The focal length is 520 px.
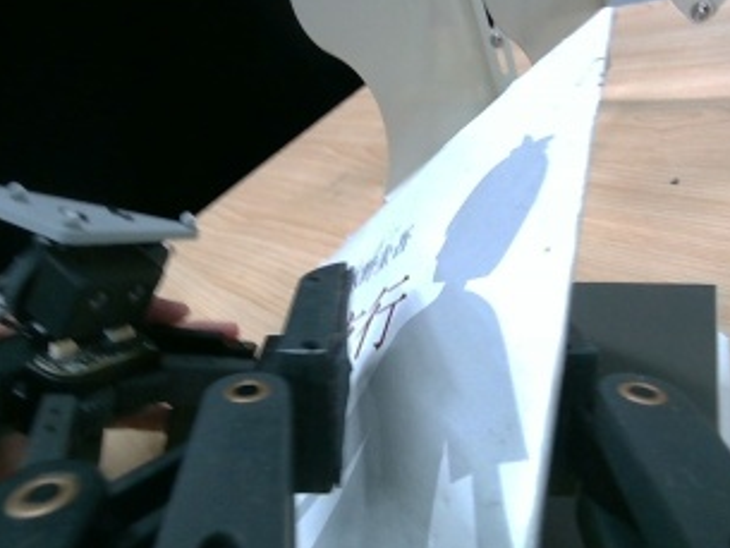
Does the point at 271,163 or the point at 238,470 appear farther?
the point at 271,163

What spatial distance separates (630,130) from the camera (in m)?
0.304

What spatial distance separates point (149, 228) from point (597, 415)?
18.7 cm

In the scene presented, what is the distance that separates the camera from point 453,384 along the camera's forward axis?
0.268 feet

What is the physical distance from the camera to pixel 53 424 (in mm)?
162

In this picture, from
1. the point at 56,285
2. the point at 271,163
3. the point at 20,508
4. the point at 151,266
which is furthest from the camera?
the point at 271,163

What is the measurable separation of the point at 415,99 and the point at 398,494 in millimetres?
326

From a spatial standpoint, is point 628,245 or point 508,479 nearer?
point 508,479

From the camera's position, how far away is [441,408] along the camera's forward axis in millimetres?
81

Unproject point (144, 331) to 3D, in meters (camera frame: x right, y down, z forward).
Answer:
(-0.100, 0.026, 0.236)

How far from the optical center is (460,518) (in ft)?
0.225

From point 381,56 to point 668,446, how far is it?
0.324 m

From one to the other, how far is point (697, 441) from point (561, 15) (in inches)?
11.13

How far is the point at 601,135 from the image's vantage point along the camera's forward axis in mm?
313

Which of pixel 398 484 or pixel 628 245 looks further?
pixel 628 245

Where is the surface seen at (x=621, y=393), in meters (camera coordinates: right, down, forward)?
(0.035, 0.016, 0.071)

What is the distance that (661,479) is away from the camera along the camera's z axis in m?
0.055

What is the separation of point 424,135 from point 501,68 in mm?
83

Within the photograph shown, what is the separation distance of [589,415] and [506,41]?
364 millimetres

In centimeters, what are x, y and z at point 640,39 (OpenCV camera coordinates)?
(20.7, -17.7, 38.7)

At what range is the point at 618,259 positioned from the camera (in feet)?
0.766

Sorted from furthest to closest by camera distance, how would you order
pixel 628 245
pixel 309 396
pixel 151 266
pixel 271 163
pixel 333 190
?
pixel 271 163 > pixel 333 190 > pixel 628 245 > pixel 151 266 > pixel 309 396

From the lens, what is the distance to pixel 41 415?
6.51 inches
